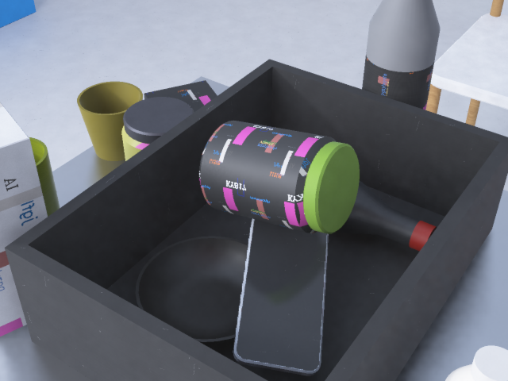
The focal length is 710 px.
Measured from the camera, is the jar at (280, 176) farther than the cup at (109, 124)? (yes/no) no
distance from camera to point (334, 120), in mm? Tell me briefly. Depth: 828 millimeters.
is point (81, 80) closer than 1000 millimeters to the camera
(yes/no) no
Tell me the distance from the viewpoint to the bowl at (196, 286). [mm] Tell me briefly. Estimated at 716 millimeters.
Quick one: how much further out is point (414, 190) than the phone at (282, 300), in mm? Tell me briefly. It's 163 millimeters farther away.
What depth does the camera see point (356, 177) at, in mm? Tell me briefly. 665 millimeters or so.
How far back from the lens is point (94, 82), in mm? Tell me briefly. 2516 millimeters.
